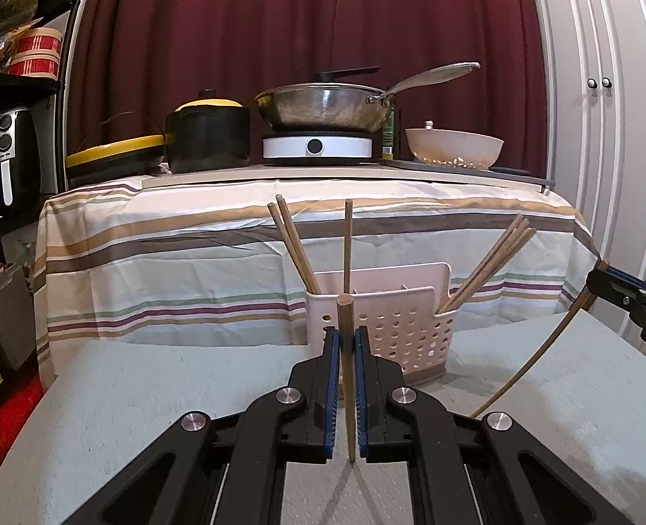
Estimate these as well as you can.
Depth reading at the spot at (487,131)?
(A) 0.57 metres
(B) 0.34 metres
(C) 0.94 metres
(C) 0.94 metres
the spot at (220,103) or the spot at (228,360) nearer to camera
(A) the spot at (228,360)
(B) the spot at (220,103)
(A) the spot at (228,360)
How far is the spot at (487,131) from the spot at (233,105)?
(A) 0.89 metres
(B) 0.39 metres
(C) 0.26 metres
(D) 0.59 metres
(A) 0.89 metres
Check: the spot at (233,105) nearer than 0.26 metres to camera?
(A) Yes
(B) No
(B) No
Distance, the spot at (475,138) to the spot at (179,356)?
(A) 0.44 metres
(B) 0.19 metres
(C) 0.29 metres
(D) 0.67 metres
(D) 0.67 metres
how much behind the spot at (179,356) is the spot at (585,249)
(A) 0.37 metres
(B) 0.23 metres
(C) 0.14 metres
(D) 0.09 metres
(D) 0.09 metres
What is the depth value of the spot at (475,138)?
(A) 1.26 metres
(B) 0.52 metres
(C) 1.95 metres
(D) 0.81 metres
(B) 0.52 metres
